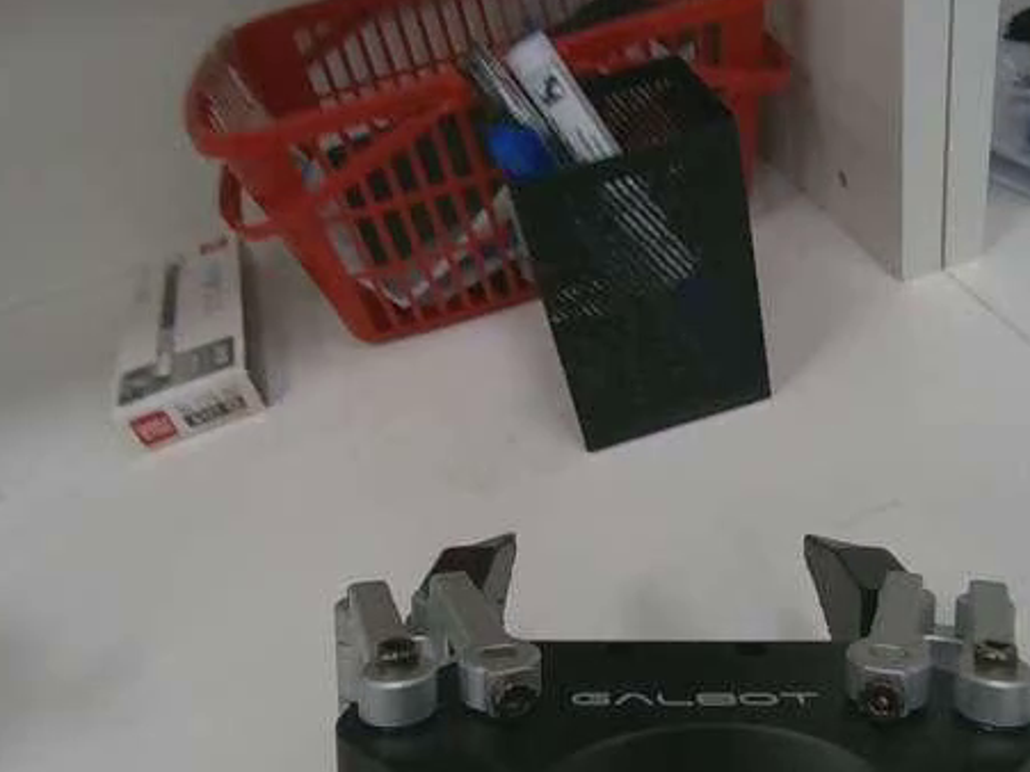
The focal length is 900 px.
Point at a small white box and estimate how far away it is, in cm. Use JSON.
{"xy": [186, 341], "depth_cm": 40.1}
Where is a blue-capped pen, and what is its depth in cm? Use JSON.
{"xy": [512, 151], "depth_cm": 25.4}
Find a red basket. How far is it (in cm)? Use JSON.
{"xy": [403, 133], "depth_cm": 33.0}
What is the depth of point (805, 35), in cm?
38.5
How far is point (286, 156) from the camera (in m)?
0.333
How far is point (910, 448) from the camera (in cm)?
29.9
